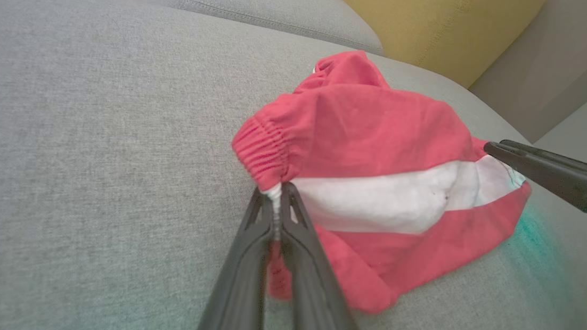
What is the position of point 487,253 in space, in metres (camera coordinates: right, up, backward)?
(0.151, -0.070, -0.208)

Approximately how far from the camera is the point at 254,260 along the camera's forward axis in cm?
6.7

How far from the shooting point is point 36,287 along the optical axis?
0.085 m

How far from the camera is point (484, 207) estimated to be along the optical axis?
0.221 metres

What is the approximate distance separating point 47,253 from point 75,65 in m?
0.127

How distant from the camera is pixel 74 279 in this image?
91mm

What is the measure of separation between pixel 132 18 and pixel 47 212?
8.02 inches

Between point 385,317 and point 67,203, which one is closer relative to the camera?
point 67,203

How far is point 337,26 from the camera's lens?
60.1 cm

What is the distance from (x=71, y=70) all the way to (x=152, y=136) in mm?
75

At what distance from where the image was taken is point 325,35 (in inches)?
22.54

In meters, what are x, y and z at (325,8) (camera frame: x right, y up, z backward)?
(0.075, 0.368, -0.618)

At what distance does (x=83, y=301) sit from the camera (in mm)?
89

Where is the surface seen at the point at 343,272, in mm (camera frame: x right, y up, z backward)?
(20, -44, -106)

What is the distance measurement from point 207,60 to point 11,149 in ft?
0.486

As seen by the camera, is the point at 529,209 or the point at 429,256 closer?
the point at 429,256

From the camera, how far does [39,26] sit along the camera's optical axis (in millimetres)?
170

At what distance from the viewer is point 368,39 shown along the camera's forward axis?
657mm

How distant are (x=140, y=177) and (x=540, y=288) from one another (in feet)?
1.026

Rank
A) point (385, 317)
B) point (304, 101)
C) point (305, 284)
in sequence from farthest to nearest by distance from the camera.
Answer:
point (385, 317), point (304, 101), point (305, 284)

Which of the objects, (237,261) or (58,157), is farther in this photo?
(58,157)

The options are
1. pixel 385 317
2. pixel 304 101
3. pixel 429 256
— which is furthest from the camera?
pixel 429 256

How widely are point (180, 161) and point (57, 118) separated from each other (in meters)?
0.068
